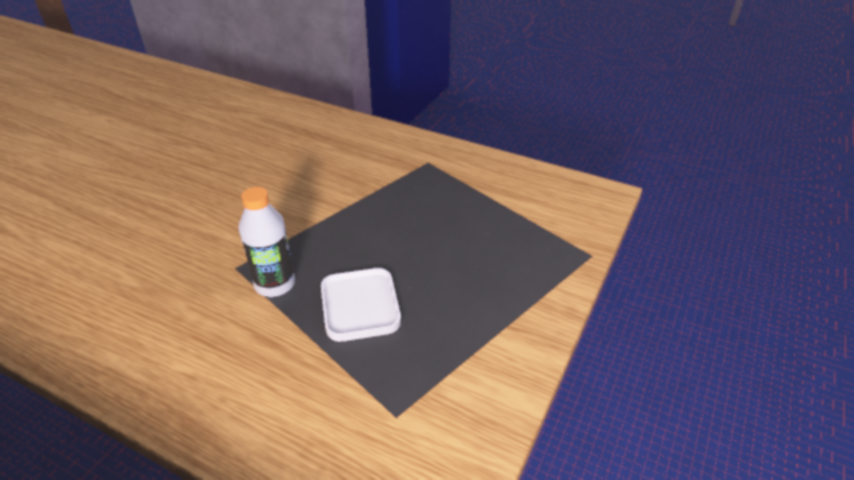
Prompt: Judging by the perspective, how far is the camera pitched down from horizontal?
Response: 41 degrees

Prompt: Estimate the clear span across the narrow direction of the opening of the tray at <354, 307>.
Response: 8.8cm

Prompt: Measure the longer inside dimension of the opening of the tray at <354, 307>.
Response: 10.3cm

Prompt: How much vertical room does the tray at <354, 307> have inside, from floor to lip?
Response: 0.9cm

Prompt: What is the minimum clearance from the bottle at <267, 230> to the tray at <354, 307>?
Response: 4.1cm

